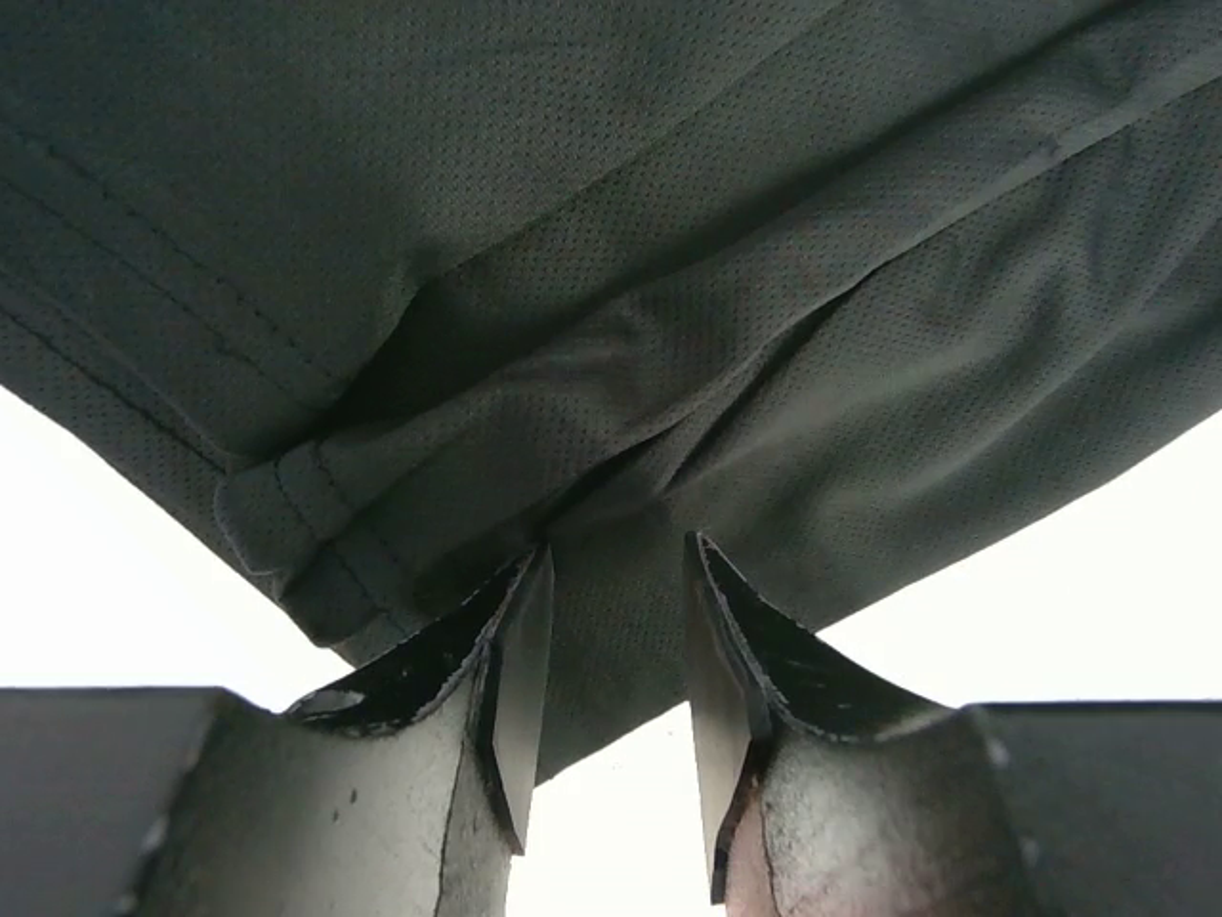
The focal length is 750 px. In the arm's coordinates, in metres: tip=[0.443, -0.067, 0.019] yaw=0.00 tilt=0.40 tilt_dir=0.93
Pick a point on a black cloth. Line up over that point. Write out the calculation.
Black cloth: pixel (417, 291)
Spot straight below the gripper: (613, 555)
Offset right in the picture ≈ -0.030 m
Offset up in the picture ≈ 0.057 m
Picture right, in the arm's axes = (cos(yaw), sin(yaw)) = (cos(0.00), sin(0.00)) = (1.000, 0.000)
Picture up, in the arm's axes = (-sin(yaw), cos(yaw)) = (0.000, 1.000)
Move = offset right · picture right + offset up · picture up = -0.030 · (1.000, 0.000) + 0.057 · (0.000, 1.000) = (-0.030, 0.057) m
Target = tip + move = (0.443, -0.067) + (-0.030, 0.057) = (0.413, -0.010) m
Distance to move = √((-0.030)² + 0.057²) = 0.064 m
Already lined up (within 0.02 m)? 0.064 ≥ 0.02, so no
